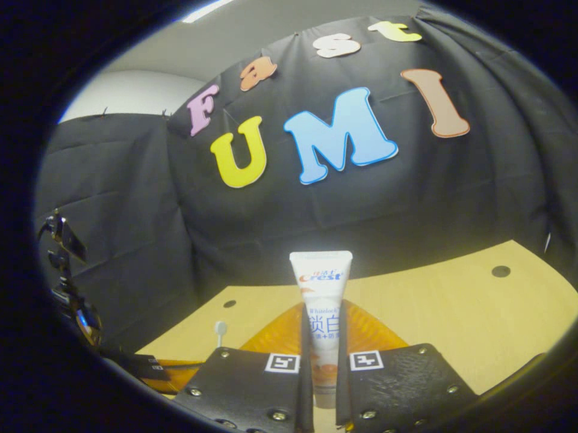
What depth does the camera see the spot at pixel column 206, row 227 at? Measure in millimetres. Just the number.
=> 962
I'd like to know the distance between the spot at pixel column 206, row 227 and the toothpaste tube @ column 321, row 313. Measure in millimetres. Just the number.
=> 960
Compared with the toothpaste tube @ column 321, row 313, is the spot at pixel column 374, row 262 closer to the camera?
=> no
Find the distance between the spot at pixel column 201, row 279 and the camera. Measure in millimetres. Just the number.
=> 959
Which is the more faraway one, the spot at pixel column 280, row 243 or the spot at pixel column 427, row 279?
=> spot at pixel column 280, row 243
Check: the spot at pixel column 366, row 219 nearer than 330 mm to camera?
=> no
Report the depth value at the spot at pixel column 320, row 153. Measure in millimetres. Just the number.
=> 605
